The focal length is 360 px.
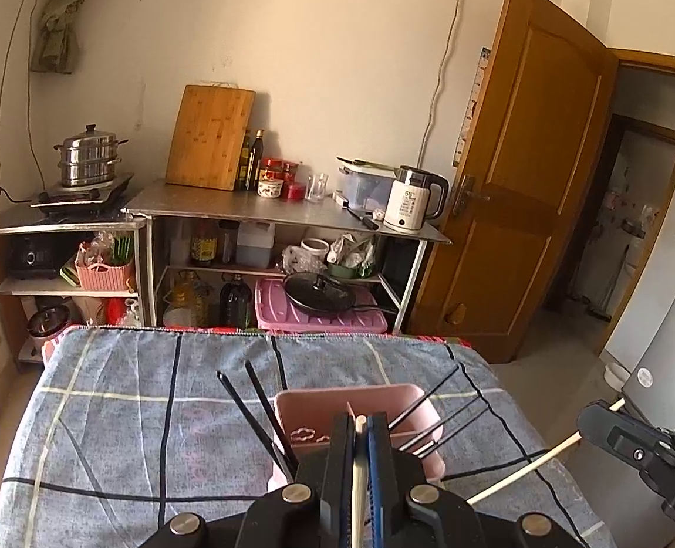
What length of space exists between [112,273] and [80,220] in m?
0.227

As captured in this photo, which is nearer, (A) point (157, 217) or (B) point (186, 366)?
(B) point (186, 366)

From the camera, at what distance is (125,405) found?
0.399 meters

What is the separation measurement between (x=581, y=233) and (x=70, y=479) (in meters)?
3.610

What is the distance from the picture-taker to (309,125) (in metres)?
1.514

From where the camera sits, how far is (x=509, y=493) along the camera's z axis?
0.373m

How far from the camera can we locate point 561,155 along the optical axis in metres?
1.421

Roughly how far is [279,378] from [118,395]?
24.1cm

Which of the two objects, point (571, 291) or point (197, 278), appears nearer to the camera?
point (197, 278)

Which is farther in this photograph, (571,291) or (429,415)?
(571,291)

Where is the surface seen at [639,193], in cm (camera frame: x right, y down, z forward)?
(304.0, -98.9, 268.6)

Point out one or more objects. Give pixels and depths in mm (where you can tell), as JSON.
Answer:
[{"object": "pink holder", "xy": [309, 409], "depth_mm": 317}, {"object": "white chopstick", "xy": [357, 497]}, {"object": "checked cloth", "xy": [121, 435], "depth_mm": 354}]

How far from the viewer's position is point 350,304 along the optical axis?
1.462 meters

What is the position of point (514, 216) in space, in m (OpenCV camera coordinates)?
(0.810, -0.289, 1.525)

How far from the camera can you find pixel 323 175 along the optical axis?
5.006 feet

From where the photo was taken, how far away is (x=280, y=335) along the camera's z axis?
0.612 meters

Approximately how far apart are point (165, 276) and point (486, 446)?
4.545 ft

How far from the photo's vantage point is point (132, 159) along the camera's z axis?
136.9 centimetres
